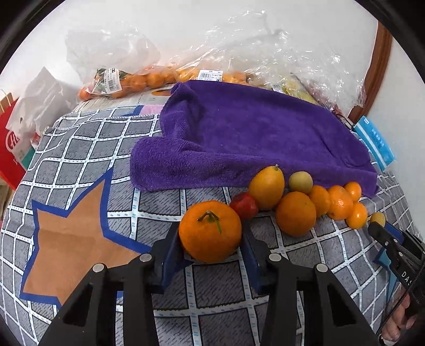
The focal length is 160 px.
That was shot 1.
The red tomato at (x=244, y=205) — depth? About 13.1 cm.
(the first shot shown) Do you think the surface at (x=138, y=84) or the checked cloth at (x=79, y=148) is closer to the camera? The checked cloth at (x=79, y=148).
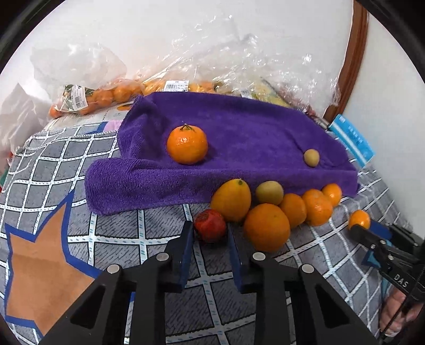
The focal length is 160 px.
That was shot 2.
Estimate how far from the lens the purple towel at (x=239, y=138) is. About 23.4 cm.
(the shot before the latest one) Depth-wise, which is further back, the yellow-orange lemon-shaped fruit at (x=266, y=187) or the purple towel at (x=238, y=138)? The purple towel.
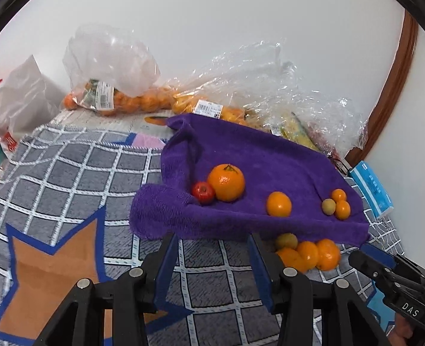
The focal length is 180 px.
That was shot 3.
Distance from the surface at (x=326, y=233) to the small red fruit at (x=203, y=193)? About 16.9 cm.
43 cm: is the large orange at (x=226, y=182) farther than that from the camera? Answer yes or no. No.
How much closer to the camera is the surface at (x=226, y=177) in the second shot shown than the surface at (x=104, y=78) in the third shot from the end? 8.5 cm.
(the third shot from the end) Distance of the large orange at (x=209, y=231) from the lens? About 9.2 cm.
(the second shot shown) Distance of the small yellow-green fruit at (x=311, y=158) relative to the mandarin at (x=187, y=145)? About 18.4 cm.
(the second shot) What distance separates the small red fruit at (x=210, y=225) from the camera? About 11.3 cm.
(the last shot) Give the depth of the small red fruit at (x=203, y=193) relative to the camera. About 18.5 cm.
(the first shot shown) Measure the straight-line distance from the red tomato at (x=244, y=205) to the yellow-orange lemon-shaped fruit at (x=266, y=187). About 2.4 cm.
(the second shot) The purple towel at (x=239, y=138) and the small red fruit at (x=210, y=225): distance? About 16.2 cm.
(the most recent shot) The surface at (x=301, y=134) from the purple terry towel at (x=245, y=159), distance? About 20.1 cm.
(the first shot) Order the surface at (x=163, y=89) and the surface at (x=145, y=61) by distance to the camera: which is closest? The surface at (x=145, y=61).
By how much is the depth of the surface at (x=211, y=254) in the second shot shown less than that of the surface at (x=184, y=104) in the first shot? 6.9 cm.
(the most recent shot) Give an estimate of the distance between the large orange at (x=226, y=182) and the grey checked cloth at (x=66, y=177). About 18.9 cm.
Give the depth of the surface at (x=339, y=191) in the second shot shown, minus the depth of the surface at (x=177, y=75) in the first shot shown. -14.9 cm.
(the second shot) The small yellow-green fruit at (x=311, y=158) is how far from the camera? About 21.0 cm.
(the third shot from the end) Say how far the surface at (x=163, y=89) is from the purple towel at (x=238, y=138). About 22.4 cm.
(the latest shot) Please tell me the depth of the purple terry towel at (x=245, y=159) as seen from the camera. About 30.4 cm.
